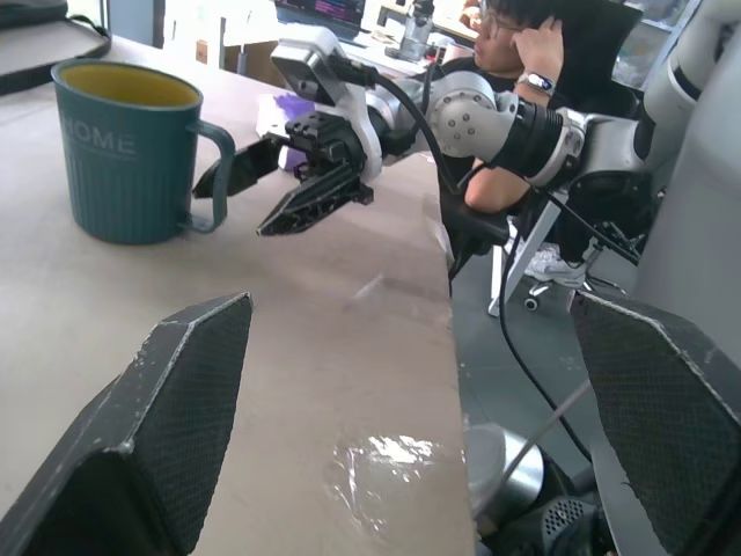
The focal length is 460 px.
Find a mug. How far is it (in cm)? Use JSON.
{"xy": [130, 118], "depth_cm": 25.7}
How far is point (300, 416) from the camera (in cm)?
23.5
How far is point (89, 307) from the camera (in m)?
0.25
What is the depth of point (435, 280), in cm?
37.8
